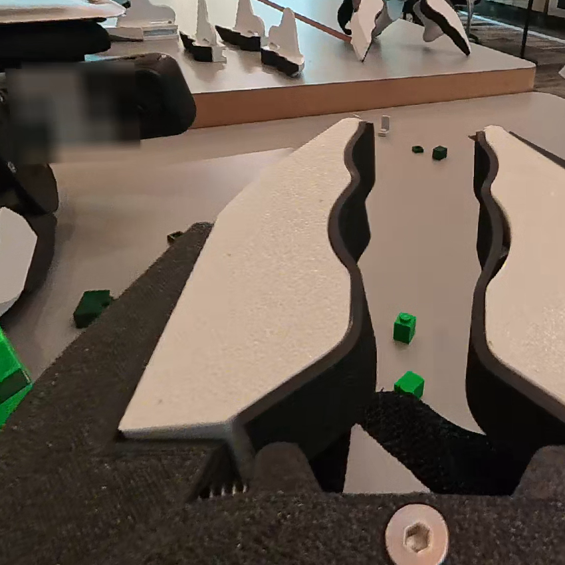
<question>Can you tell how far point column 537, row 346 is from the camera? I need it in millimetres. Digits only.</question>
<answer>69</answer>
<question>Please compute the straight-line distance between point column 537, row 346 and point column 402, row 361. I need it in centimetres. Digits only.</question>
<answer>16.9</answer>
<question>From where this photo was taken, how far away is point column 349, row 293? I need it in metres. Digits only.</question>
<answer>0.081</answer>
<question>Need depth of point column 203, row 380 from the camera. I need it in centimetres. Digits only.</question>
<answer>7.6</answer>
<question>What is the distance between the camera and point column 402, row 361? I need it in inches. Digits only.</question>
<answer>9.3</answer>
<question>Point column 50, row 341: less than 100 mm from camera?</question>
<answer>no</answer>
